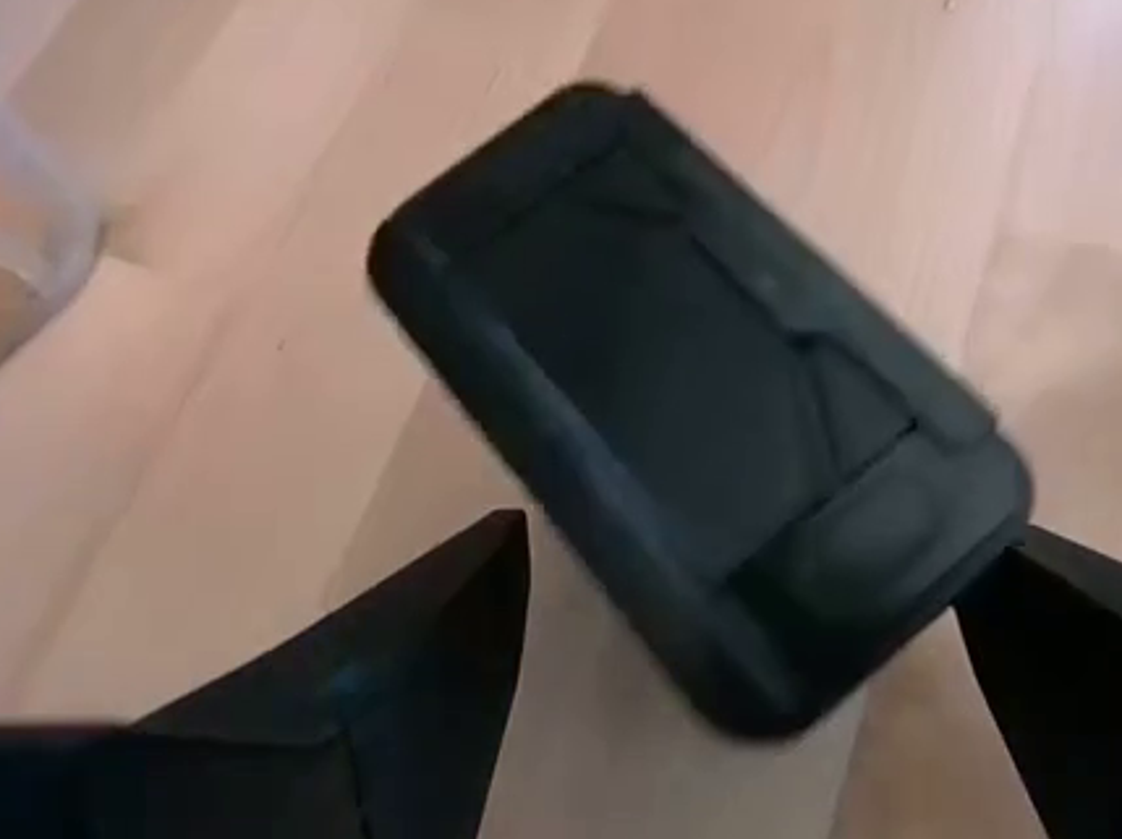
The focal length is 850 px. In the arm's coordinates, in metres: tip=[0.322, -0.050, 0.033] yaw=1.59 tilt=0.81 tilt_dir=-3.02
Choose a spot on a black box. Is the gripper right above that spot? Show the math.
Black box: pixel (702, 505)
Going straight down, the gripper lands at: (726, 553)
Error right in the image ≈ -0.001 m
Error up in the image ≈ -0.008 m (as if seen from straight overhead; perspective puts the point's pixel above the landing spot)
Image right, in the arm's axes = (cos(yaw), sin(yaw)) = (cos(1.59), sin(1.59)) = (-0.019, 1.000)
Image up, in the arm's axes = (-sin(yaw), cos(yaw)) = (-1.000, -0.019)
Move = error right × image right + error up × image up = -0.001 × (-0.019, 1.000) + (-0.008) × (-1.000, -0.019) = (0.008, -0.001) m
New position = tip + move = (0.322, -0.050) + (0.008, -0.001) = (0.330, -0.051) m
Distance to move = √(0.008² + (-0.001)²) = 0.008 m
Lined up (within 0.02 m)? 0.008 < 0.02, so yes
